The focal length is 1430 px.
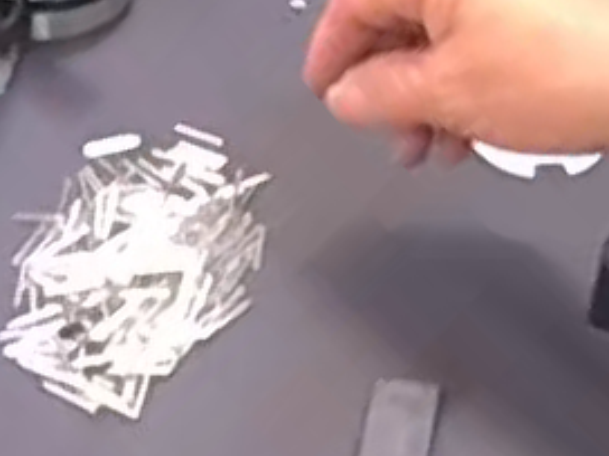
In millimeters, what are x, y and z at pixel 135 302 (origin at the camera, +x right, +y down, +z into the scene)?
(-55, 24, 475)

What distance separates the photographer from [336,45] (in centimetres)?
44.2

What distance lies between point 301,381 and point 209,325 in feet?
0.121

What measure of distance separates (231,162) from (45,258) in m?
0.076

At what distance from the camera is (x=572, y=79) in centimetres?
38.4

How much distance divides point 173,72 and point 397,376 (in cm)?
16.4

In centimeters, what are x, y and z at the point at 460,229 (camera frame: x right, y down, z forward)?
(5.4, 0.0, 49.3)

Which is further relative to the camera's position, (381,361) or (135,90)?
(135,90)

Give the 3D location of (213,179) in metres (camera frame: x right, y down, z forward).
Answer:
(-0.032, -0.017, 0.517)

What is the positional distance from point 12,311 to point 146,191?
0.066 metres

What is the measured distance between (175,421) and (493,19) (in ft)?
0.523

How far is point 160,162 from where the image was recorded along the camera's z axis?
521 millimetres

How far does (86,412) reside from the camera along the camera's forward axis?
451mm

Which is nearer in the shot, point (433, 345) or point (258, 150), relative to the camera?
point (433, 345)

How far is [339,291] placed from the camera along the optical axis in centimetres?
48.5

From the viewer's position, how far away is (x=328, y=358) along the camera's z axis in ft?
1.529

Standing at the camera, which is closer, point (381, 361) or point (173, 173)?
point (381, 361)

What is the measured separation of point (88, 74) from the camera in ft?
1.820

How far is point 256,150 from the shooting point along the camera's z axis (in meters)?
0.525

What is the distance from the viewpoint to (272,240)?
49.8 centimetres

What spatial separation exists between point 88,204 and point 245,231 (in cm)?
5.5
